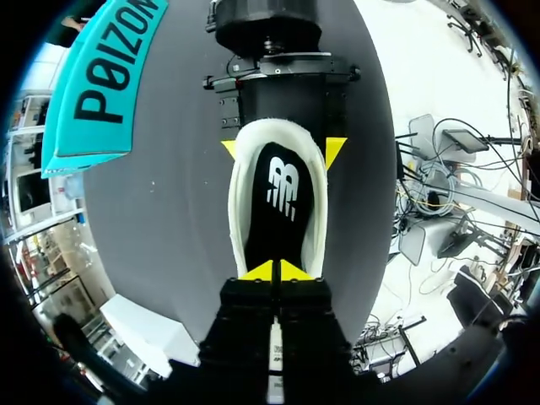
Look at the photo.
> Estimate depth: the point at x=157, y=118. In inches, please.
8.4in
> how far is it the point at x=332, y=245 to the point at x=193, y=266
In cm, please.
21.4cm
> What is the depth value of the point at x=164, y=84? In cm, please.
20.3cm
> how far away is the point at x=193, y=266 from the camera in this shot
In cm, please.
25.2cm
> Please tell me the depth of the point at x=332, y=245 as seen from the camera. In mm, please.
219mm
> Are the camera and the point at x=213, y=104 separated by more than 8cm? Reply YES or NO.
YES
